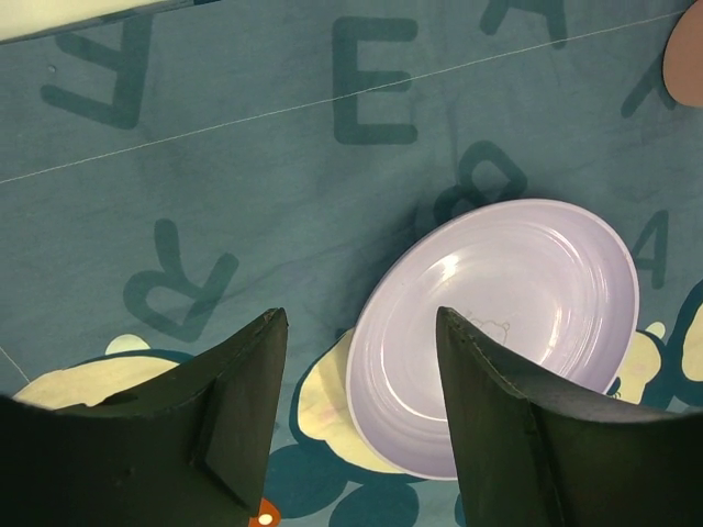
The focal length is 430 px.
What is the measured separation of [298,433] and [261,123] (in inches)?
7.53

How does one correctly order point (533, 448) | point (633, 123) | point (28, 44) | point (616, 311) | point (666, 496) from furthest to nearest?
point (616, 311) → point (633, 123) → point (28, 44) → point (533, 448) → point (666, 496)

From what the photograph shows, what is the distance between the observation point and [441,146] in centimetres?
23.0

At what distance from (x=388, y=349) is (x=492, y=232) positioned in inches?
3.71

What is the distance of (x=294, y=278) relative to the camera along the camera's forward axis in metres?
0.238

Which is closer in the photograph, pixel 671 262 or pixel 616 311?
pixel 616 311

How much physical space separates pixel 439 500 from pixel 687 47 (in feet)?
1.126

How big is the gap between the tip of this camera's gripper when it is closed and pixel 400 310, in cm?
11.1

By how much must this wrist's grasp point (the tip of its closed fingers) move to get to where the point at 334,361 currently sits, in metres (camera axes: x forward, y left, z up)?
(0.115, 0.015, -0.041)

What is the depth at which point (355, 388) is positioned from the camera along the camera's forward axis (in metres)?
0.249

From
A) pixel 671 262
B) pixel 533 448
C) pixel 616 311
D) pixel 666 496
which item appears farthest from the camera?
pixel 671 262

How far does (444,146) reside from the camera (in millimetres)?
230

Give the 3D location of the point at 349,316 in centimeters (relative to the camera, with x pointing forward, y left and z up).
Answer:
(25.6, 0.4, -3.1)

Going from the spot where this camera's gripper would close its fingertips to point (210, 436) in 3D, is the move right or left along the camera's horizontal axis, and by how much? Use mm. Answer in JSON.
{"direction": "left", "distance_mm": 27}

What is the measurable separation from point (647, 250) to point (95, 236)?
0.339 meters

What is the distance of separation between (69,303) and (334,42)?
183mm

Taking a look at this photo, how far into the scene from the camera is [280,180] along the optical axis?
0.217m

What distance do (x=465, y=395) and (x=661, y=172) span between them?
254 millimetres

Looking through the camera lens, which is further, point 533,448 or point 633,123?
point 633,123

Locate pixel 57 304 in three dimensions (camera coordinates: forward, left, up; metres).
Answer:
(0.213, 0.150, -0.020)

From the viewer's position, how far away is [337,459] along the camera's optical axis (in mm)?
295

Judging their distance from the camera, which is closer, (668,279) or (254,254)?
(254,254)

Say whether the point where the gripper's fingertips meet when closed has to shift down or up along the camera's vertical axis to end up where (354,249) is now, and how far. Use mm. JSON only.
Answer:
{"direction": "up", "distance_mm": 27}

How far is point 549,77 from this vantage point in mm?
231

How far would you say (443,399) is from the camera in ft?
0.963

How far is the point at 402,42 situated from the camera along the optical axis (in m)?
0.207

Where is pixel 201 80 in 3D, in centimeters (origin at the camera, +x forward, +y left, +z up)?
(19.3, 7.0, 8.3)
